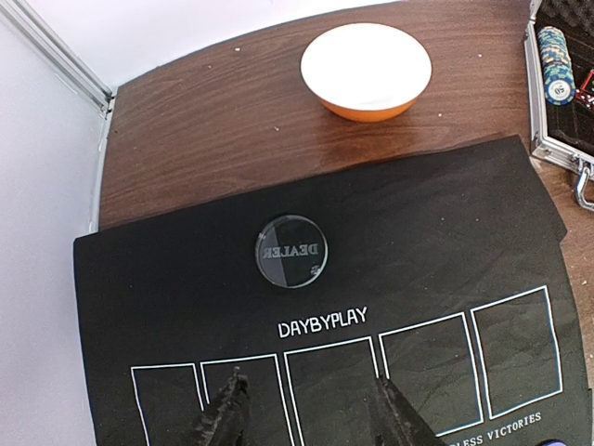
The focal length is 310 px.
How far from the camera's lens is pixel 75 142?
35.0 centimetres

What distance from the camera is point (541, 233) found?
216mm

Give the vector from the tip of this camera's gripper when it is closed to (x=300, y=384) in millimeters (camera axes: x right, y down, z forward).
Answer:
(-6, 68, 136)

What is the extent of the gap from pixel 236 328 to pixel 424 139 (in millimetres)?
242

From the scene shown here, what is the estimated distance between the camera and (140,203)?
1.020 ft

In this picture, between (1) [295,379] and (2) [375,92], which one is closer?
(1) [295,379]

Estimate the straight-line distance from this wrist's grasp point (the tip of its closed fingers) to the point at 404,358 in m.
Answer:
0.15

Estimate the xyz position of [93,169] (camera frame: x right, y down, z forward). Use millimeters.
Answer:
(-312, -92, 380)

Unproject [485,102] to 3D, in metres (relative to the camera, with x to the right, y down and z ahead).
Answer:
(0.192, -0.138, 0.276)

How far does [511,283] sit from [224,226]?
0.25 m

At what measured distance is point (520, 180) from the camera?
0.23m

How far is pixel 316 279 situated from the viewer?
0.821ft

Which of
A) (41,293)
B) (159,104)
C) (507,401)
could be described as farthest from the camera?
(159,104)

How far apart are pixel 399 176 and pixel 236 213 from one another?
0.486ft

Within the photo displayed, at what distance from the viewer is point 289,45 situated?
344mm

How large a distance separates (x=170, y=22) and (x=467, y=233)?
43.5 centimetres

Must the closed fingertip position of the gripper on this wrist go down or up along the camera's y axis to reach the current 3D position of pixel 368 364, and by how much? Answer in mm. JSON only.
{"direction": "down", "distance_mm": 50}

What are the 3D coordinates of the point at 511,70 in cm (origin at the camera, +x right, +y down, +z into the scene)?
(24.6, -19.4, 28.4)

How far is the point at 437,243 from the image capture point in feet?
0.78

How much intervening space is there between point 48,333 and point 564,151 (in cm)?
55.4

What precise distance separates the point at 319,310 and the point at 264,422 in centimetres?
10.6

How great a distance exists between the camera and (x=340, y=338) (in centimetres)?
23.5

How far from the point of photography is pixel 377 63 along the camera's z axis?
0.28 meters

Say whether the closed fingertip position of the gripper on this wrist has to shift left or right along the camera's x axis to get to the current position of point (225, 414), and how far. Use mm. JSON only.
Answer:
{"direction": "left", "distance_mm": 22}

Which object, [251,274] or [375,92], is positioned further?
[375,92]

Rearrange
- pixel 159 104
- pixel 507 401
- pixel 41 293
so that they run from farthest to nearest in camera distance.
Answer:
1. pixel 159 104
2. pixel 41 293
3. pixel 507 401

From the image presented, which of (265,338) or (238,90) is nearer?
(265,338)
